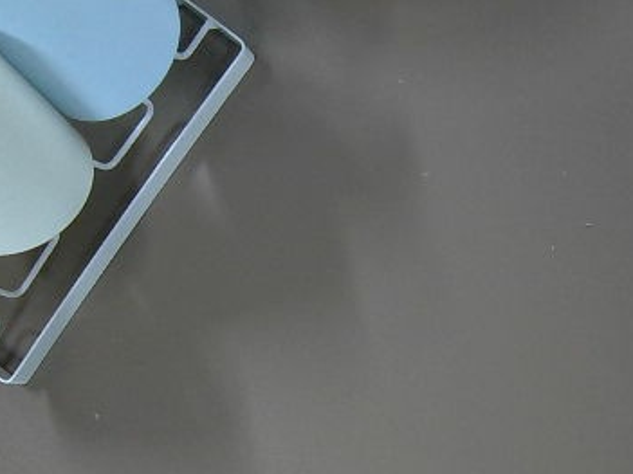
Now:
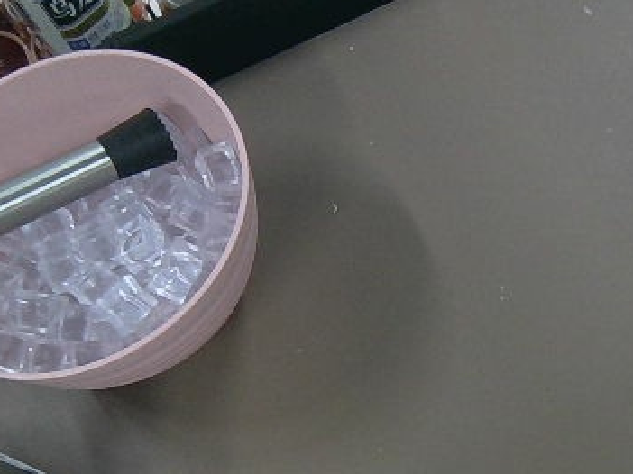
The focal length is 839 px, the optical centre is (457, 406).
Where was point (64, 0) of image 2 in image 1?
out of view
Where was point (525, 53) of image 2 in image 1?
out of view
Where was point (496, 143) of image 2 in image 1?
out of view
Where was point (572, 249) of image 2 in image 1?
out of view
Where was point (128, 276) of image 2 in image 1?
out of view
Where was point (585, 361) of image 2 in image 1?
out of view
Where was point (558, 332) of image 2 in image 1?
out of view
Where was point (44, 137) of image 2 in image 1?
out of view
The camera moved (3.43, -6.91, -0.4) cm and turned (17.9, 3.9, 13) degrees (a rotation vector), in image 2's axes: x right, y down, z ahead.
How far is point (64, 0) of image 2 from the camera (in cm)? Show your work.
Same point in image 1: out of view, so can't triangulate
Estimated depth ~ 50.1 cm
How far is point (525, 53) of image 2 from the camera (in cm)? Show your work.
Same point in image 1: out of view, so can't triangulate
Estimated depth ~ 55.7 cm
